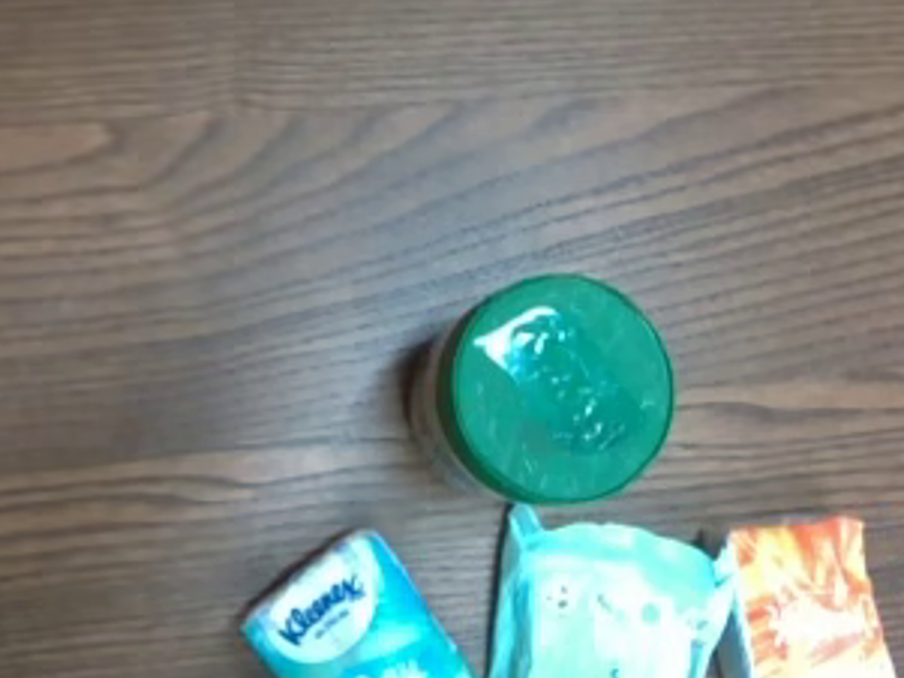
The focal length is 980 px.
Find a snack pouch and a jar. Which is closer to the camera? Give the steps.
Snack pouch: pixel (617, 598), depth ≈ 32.3 cm
Jar: pixel (542, 388), depth ≈ 27.0 cm
Depths: 27.0 < 32.3
Answer: jar
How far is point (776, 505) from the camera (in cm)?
36.4
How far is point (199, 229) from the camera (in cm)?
35.2
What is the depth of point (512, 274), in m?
0.366
